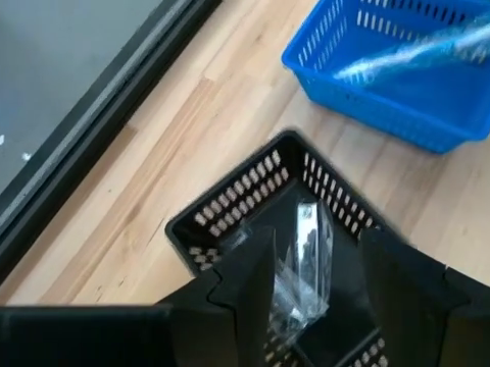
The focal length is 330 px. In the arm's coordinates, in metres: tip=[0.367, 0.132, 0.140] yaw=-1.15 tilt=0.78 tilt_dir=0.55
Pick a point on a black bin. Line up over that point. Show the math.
Black bin: at (265, 194)
Spot straight below the gripper: (329, 291)
Error right in the picture ≈ -0.045 m
Error up in the picture ≈ 0.073 m
Picture right, in the arm's axes = (cos(yaw), sin(yaw)) = (cos(-1.15), sin(-1.15)) = (0.408, -0.913)
Picture up, in the arm's axes = (-sin(yaw), cos(yaw)) = (0.913, 0.408)
Move = error right · picture right + error up · picture up = -0.045 · (0.408, -0.913) + 0.073 · (0.913, 0.408) = (0.048, 0.071) m
Target = tip + move = (0.367, 0.132) + (0.048, 0.071) = (0.415, 0.203) m
Distance to move = √(0.048² + 0.071²) = 0.086 m
Already lined up (within 0.02 m)? 0.086 ≥ 0.02, so no
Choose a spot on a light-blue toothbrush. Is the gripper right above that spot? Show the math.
Light-blue toothbrush: at (440, 46)
Spot straight below the gripper: (329, 291)
Error right in the picture ≈ 0.093 m
Error up in the picture ≈ 0.166 m
Picture right, in the arm's axes = (cos(yaw), sin(yaw)) = (cos(-1.15), sin(-1.15)) = (0.408, -0.913)
Picture up, in the arm's axes = (-sin(yaw), cos(yaw)) = (0.913, 0.408)
Move = error right · picture right + error up · picture up = 0.093 · (0.408, -0.913) + 0.166 · (0.913, 0.408) = (0.190, -0.017) m
Target = tip + move = (0.367, 0.132) + (0.190, -0.017) = (0.557, 0.115) m
Distance to move = √(0.190² + (-0.017)²) = 0.191 m
Lined up (within 0.02 m)? 0.191 ≥ 0.02, so no
